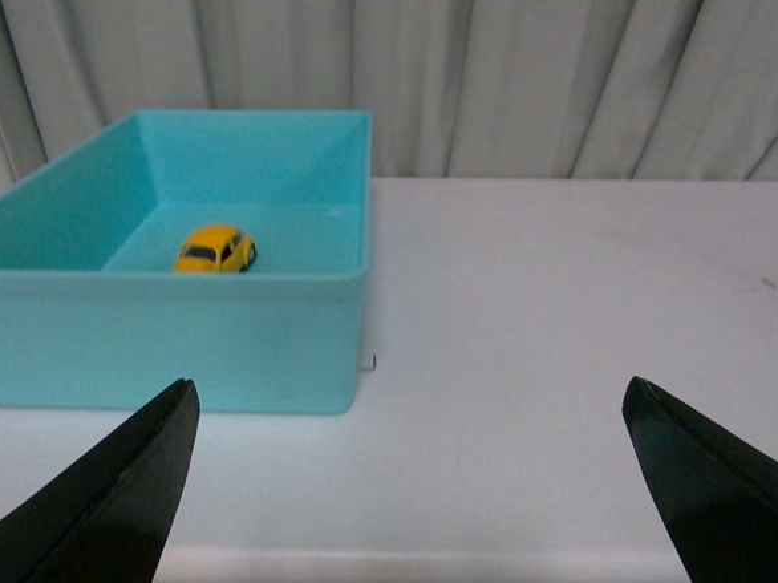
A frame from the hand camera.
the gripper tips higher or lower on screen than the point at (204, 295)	lower
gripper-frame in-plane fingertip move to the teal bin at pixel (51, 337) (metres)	0.17 to the left and 0.10 down
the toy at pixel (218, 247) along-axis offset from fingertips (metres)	0.29
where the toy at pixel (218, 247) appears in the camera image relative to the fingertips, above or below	above
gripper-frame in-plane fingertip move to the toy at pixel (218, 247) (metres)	0.11 to the left and 0.12 down
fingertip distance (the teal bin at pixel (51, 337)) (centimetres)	25
